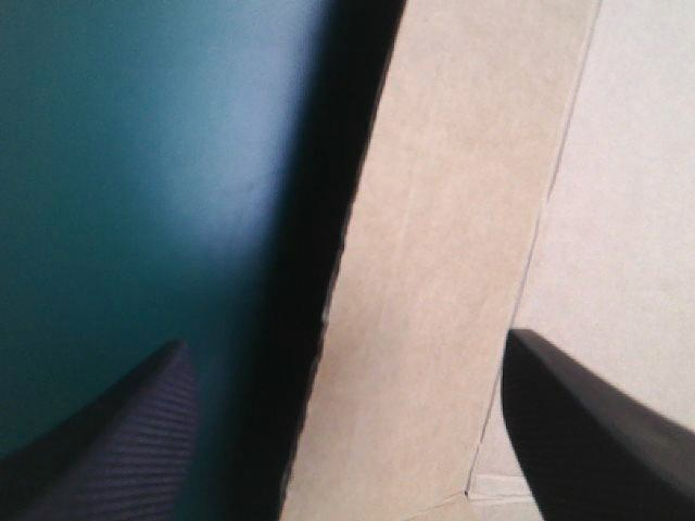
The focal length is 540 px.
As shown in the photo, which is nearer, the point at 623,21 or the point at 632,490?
the point at 632,490

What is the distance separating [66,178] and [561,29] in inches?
6.39

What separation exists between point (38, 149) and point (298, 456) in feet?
0.33

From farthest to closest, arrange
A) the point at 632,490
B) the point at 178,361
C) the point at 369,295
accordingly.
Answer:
the point at 369,295
the point at 178,361
the point at 632,490

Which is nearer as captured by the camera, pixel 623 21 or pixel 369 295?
pixel 369 295

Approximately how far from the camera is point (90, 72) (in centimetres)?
13.8

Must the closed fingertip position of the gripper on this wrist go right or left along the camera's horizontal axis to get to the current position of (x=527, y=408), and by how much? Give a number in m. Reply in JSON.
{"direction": "right", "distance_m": 0.034}

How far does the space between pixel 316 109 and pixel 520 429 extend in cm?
10.3

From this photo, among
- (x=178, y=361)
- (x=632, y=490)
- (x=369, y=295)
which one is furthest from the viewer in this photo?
(x=369, y=295)

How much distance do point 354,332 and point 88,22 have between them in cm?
10.4

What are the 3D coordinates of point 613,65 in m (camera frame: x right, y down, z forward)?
(0.101, -0.063, 0.203)

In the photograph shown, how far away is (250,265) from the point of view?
0.16 meters

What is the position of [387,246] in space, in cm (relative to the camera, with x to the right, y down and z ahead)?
(1.2, 0.3, 14.2)

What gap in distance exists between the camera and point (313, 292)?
0.17 metres

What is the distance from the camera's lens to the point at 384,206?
0.14 metres

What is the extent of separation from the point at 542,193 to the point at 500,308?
0.147 ft

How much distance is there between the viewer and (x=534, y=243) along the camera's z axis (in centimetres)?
19.9

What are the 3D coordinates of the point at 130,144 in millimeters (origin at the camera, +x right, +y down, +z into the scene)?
(-56, -24, 144)

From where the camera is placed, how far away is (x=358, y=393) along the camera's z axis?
14.6 cm

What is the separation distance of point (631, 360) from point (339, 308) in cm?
15.5

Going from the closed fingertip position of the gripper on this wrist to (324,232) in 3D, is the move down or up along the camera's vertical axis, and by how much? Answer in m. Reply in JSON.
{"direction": "up", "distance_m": 0.032}

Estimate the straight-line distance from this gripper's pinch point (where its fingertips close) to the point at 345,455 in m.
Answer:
0.04

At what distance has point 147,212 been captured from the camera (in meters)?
0.15

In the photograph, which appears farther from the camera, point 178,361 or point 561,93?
point 561,93

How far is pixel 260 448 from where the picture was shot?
0.17 metres

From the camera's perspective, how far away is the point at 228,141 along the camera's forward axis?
6.04 inches

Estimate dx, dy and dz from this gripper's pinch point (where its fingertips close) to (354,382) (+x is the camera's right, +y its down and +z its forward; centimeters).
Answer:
(0.1, 0.8, 2.4)
